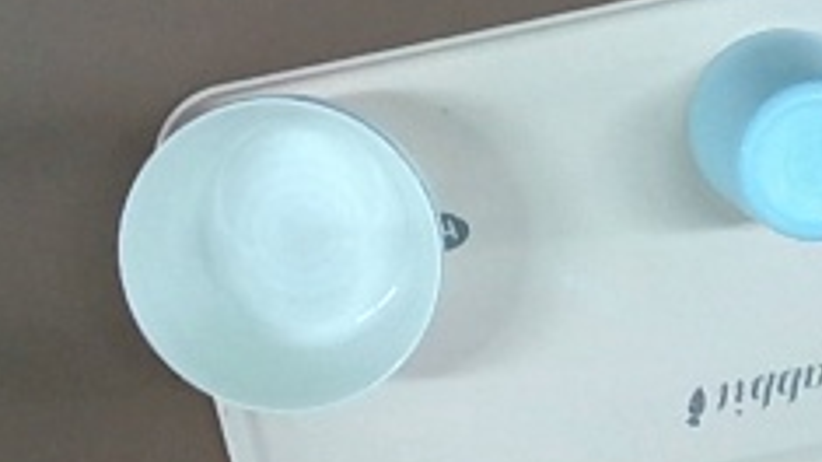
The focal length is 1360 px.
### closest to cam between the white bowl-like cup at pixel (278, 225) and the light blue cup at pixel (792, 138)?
light blue cup

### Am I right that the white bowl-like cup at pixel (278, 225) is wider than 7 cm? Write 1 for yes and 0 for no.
1

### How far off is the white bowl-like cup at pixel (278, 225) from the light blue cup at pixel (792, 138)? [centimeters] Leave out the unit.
20.8

